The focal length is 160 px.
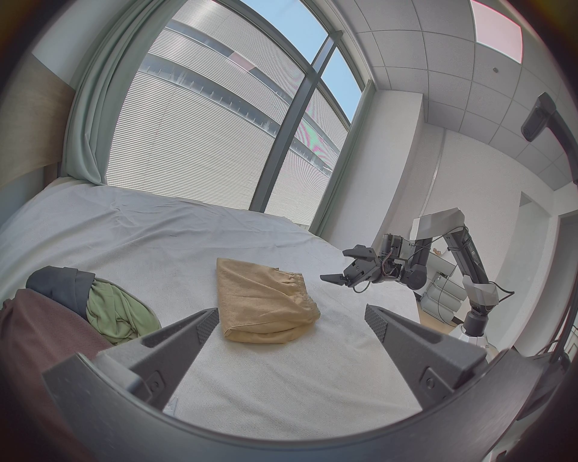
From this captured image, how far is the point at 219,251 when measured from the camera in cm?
52.1

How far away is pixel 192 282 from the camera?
0.328m

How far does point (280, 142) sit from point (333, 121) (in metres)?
0.986

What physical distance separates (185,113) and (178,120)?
0.225 ft

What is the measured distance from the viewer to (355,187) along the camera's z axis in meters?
2.017

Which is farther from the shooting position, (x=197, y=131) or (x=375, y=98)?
(x=375, y=98)

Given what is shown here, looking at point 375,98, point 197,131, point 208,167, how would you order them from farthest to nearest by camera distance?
point 375,98, point 208,167, point 197,131

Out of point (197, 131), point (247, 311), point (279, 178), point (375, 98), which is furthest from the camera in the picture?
point (375, 98)

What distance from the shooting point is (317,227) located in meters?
2.170

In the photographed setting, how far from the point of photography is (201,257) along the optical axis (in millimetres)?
440

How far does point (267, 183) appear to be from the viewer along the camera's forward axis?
1.471 meters

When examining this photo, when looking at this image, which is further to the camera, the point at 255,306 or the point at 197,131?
the point at 197,131

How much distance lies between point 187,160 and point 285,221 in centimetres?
101.8

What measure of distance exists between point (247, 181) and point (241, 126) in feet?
1.635

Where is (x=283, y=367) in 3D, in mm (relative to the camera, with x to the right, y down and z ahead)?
(-10, 247, 226)

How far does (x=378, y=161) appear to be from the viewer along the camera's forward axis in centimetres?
184.3

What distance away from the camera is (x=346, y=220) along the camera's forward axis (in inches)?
82.26

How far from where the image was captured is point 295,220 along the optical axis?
6.624 ft

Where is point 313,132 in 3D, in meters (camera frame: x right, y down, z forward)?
(0.281, -1.145, 1.615)

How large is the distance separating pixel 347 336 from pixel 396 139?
7.986 ft

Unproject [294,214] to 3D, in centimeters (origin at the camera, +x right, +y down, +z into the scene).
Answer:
(7.4, -22.0, 195.8)

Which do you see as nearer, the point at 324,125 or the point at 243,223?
the point at 243,223

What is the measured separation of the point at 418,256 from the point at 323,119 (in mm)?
1977
